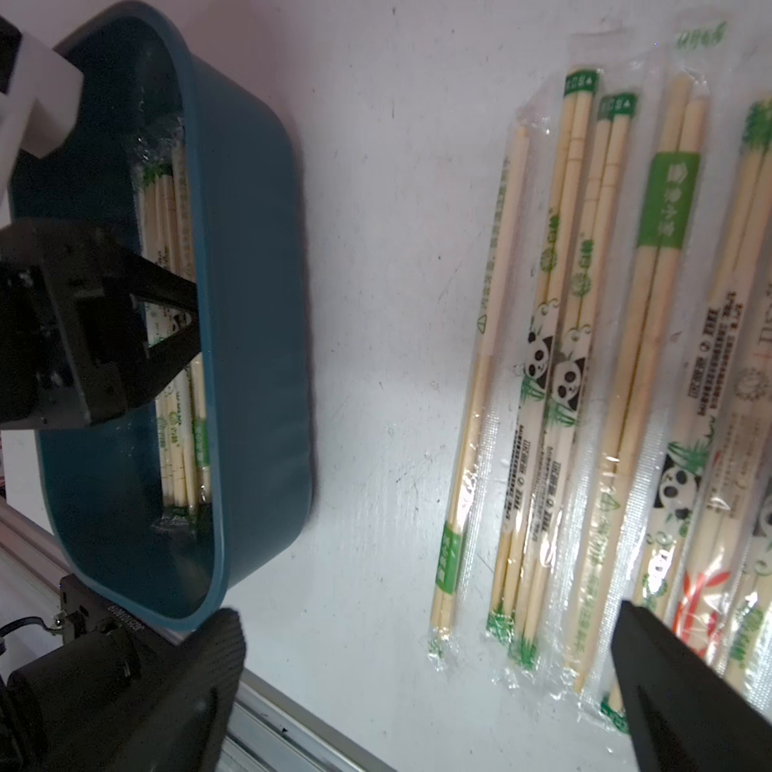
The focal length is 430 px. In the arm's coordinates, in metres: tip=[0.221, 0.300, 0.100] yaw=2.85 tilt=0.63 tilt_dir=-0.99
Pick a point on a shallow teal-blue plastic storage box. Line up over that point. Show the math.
Shallow teal-blue plastic storage box: pixel (161, 574)
Where the gripper would land: (546, 509)
Offset right in the picture ≈ -0.197 m
Offset up in the picture ≈ -0.056 m
Picture right, in the arm's axes = (cos(yaw), sin(yaw)) = (cos(2.85), sin(2.85)) = (-0.958, 0.287)
Picture up, in the arm's axes = (-sin(yaw), cos(yaw)) = (-0.287, -0.958)
Move = offset right * picture right + offset up * picture up = -0.197 * (-0.958, 0.287) + (-0.056) * (-0.287, -0.958) = (0.205, -0.003) m
Target = tip + move = (0.221, 0.300) + (0.205, -0.003) = (0.426, 0.297) m
Distance to move = sqrt(0.205^2 + (-0.003)^2) = 0.205 m
Lined up before the move (within 0.02 m)? 0.205 >= 0.02, so no
